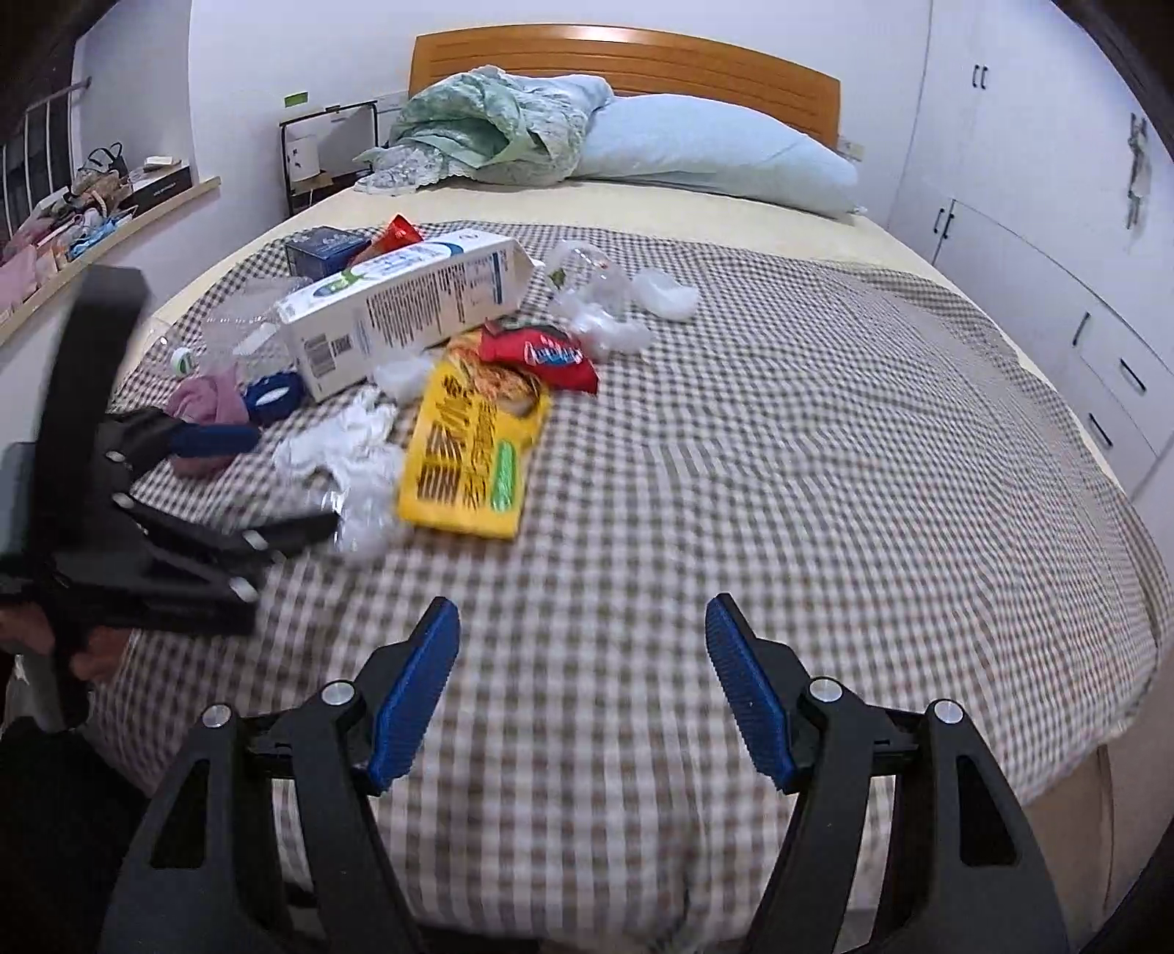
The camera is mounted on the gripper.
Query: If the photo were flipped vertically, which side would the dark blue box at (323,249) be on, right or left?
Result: Left
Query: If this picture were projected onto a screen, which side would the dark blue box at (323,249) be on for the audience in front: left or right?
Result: Left
